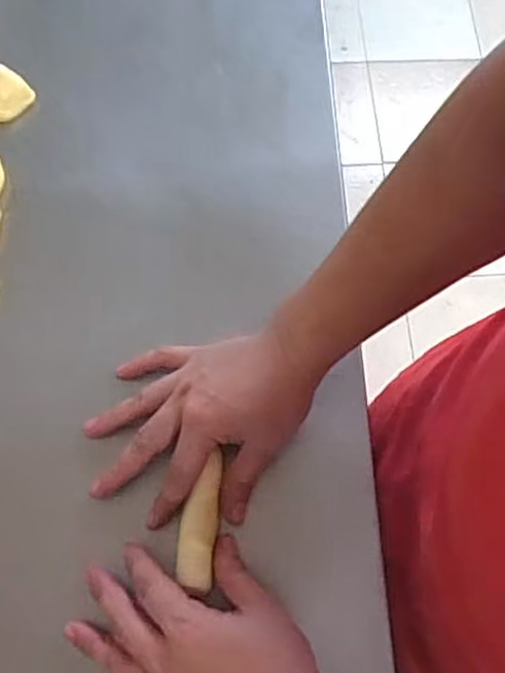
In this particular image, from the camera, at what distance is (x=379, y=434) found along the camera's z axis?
62.2 cm

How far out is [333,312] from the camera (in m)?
0.430

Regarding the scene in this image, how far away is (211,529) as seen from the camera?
482 millimetres

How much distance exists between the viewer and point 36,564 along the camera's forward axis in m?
0.510

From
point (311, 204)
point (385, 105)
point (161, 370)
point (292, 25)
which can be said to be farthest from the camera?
point (385, 105)

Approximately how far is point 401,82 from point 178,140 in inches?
50.72

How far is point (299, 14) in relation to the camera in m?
0.639

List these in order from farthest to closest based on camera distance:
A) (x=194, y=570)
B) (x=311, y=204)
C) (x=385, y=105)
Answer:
(x=385, y=105)
(x=311, y=204)
(x=194, y=570)

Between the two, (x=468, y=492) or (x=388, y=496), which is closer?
(x=468, y=492)

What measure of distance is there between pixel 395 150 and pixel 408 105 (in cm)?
13.7

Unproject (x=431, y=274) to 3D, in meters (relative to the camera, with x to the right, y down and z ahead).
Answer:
(0.113, -0.039, 0.408)

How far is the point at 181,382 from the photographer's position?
1.587 ft

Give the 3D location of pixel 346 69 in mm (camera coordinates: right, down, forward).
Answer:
(246, -699, 1677)

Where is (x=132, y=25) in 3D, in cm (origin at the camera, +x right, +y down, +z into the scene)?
(-11.1, -29.2, 61.1)

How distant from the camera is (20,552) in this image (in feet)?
1.684

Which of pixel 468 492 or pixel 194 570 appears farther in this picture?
pixel 194 570

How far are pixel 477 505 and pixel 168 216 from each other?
1.130 feet

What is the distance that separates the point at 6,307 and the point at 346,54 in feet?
4.674

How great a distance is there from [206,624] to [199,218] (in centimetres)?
31.6

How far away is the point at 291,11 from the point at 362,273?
1.211 ft

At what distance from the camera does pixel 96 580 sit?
477 millimetres

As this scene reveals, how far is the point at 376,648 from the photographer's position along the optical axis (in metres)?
0.491

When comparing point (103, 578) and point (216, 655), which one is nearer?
point (216, 655)
